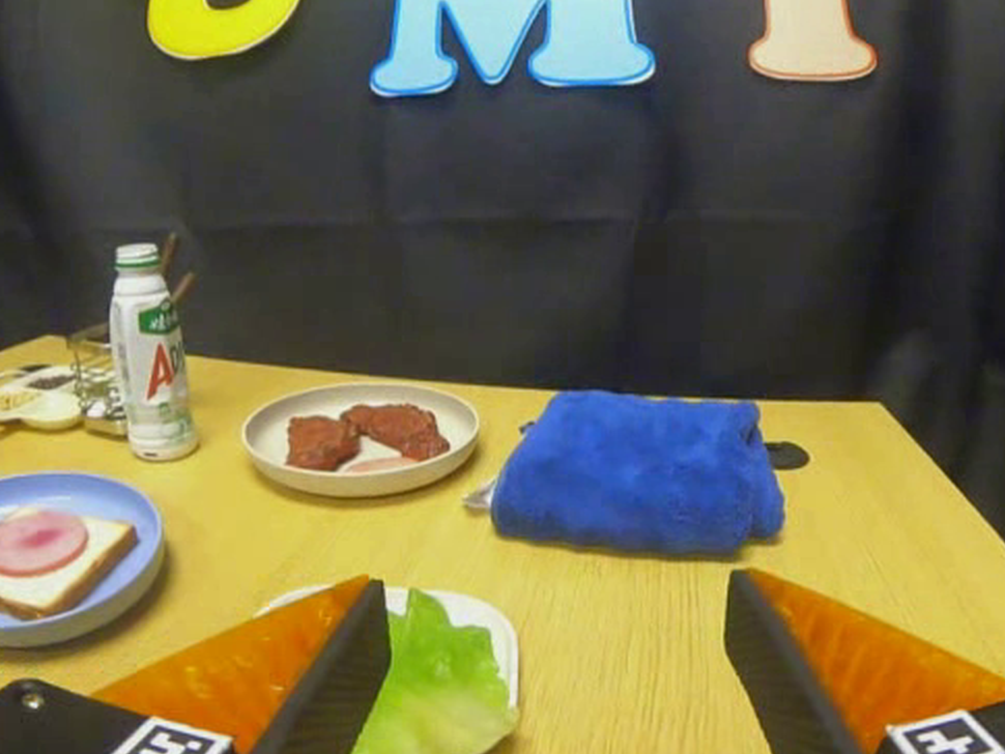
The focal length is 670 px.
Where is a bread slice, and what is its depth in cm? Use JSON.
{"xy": [42, 595], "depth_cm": 24.5}
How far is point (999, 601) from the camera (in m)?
0.293
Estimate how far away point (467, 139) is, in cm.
77.7
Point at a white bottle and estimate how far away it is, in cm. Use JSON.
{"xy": [144, 315], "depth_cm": 47.5}
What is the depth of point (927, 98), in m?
0.681
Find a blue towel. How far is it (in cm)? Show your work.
Position in the image: (641, 475)
Edges: (506, 464), (777, 483)
Apparent size = √((777 − 506)² + (483 − 464)²) = 272 px
True size ≈ 17.6 cm
Distance = focal length × true size ÷ apparent size = 670 × 17.6 ÷ 272 = 43.4 cm
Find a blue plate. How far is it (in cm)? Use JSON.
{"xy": [96, 496], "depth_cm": 37.1}
